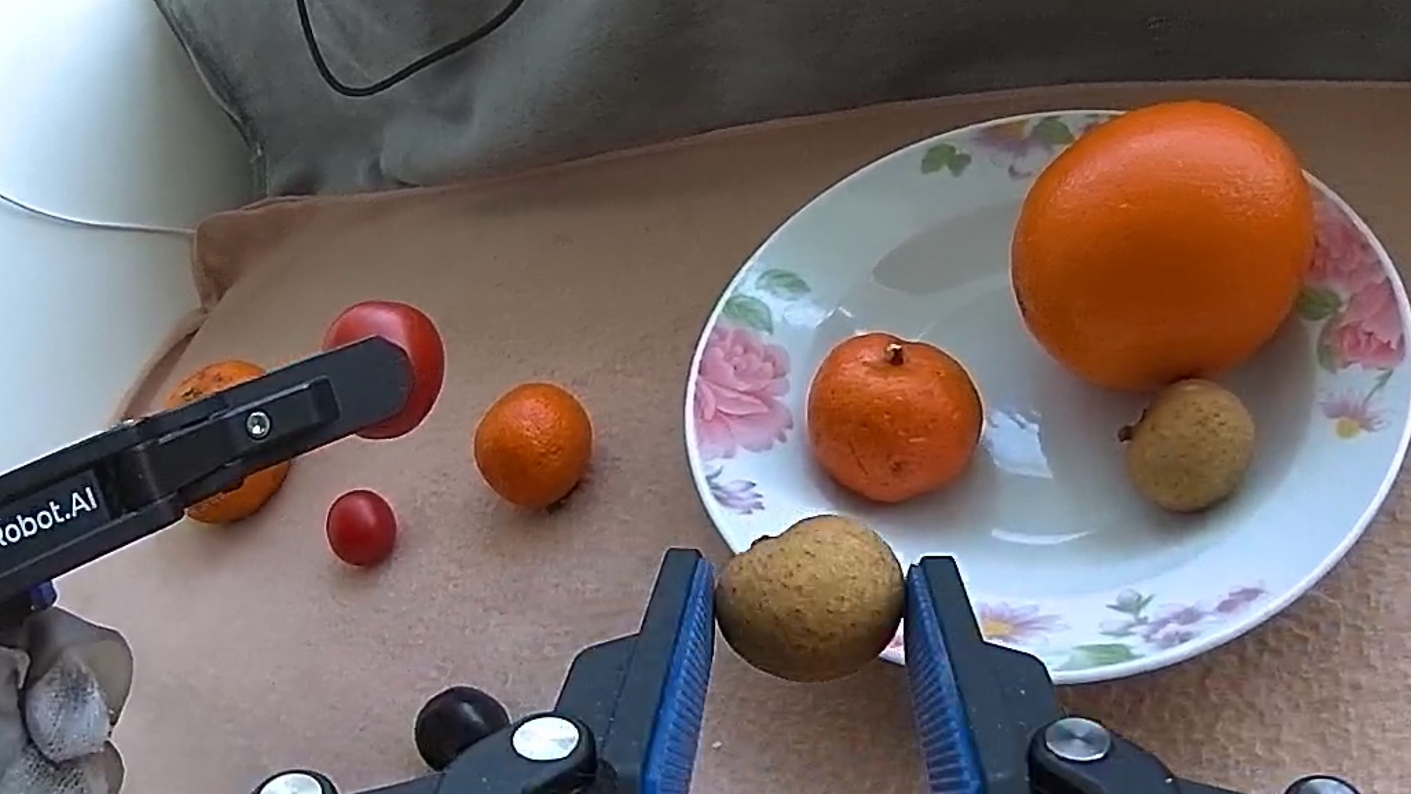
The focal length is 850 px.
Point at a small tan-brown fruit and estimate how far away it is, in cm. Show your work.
Pixel: (812, 597)
Edge pixels: (728, 641), (898, 563)
Apparent span = sqrt((898 - 728)^2 + (641 - 563)^2) = 187 px
Actual span ≈ 2.7 cm
Depth = focal length * actual span / apparent span = 850 * 2.7 / 187 = 12.3 cm
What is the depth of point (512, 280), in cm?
34.2
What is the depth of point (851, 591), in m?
0.114
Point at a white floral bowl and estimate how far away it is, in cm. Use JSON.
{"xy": [1080, 573], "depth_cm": 16.8}
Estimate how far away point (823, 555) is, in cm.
11.7
